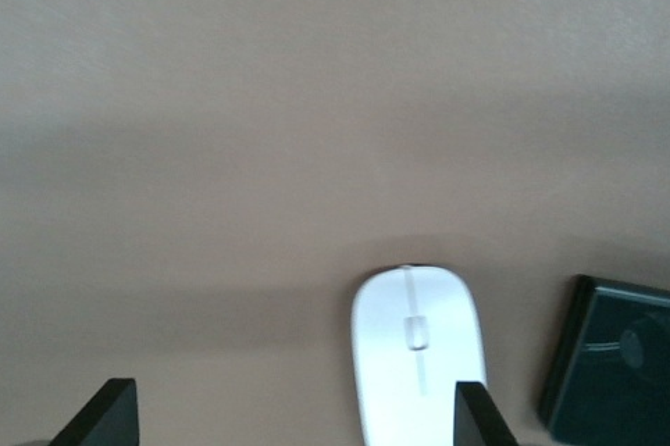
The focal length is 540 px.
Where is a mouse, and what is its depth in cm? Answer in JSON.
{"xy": [416, 323], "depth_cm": 24.3}
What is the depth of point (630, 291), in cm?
24.6
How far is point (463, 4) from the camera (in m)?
0.23
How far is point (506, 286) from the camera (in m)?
0.26
